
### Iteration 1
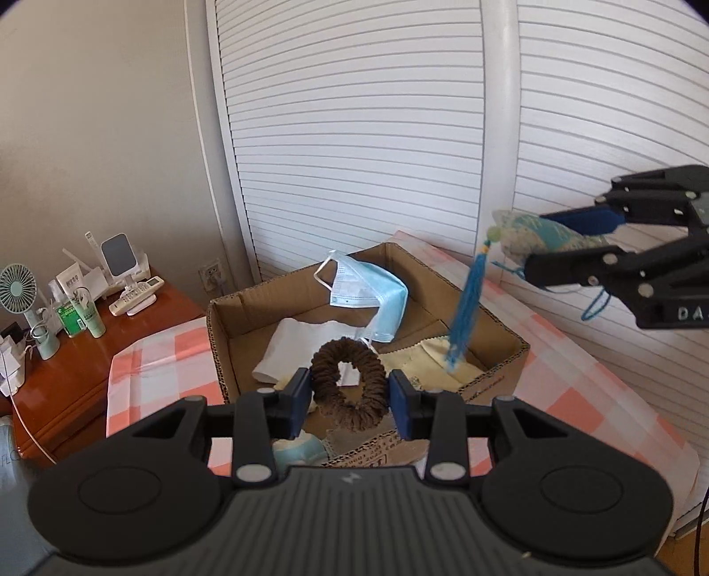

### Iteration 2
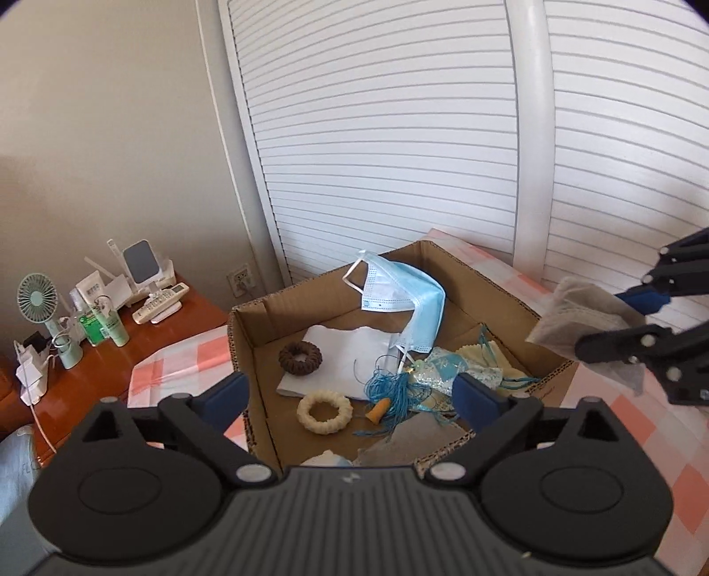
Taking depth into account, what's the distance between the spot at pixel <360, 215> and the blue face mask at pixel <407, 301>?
388 mm
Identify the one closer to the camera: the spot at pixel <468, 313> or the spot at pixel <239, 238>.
the spot at pixel <468, 313>
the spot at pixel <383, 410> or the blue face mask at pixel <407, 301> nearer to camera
the spot at pixel <383, 410>
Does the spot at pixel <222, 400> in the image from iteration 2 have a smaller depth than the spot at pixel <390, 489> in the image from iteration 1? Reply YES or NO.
NO
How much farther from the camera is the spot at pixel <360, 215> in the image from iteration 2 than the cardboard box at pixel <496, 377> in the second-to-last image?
457 mm
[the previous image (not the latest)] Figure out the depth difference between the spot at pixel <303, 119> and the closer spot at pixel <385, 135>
96 mm
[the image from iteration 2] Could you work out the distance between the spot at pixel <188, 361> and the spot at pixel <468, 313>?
354 mm
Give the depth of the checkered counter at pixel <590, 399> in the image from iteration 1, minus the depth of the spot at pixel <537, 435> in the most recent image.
198 mm
